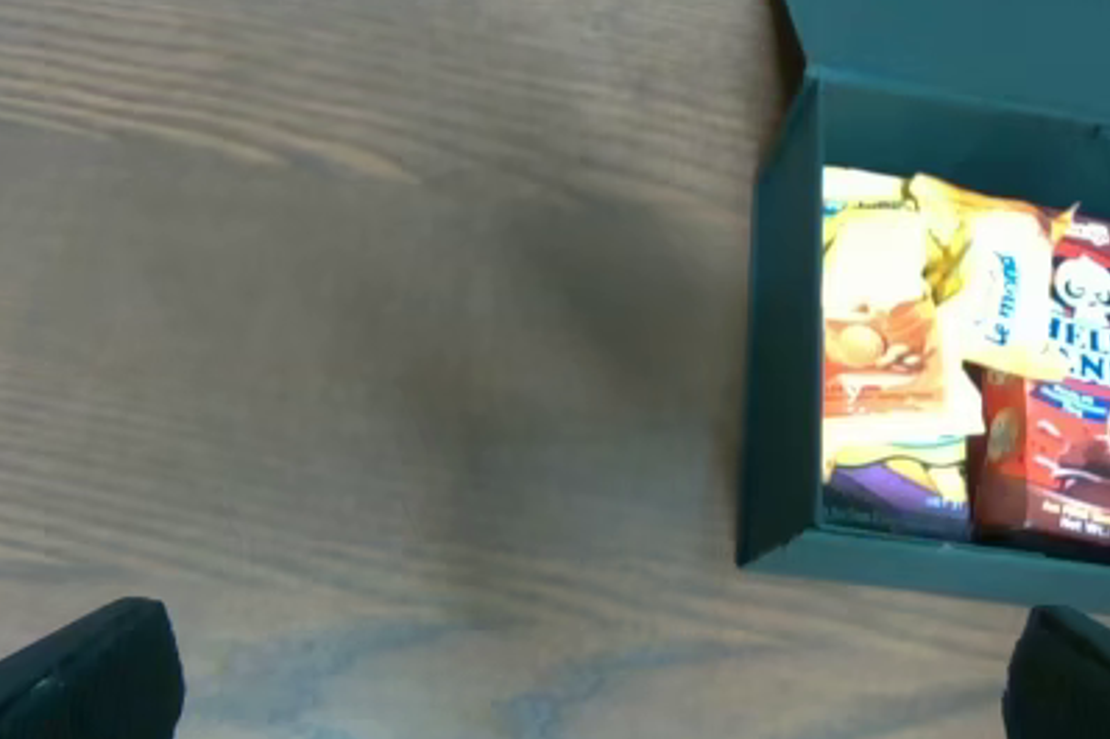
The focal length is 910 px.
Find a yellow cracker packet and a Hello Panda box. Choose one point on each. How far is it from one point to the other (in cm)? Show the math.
Yellow cracker packet: pixel (991, 232), depth: about 34.2 cm
Hello Panda box: pixel (1072, 453), depth: about 33.4 cm
Gap across the image: about 8.7 cm
Depth gap = 34.2 - 33.4 = 0.8 cm
Distance = sqrt(gap across the image^2 + depth gap^2) = sqrt(8.7^2 + 0.8^2) = 8.7 cm
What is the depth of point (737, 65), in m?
0.45
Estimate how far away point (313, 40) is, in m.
0.43
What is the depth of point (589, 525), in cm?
35.3
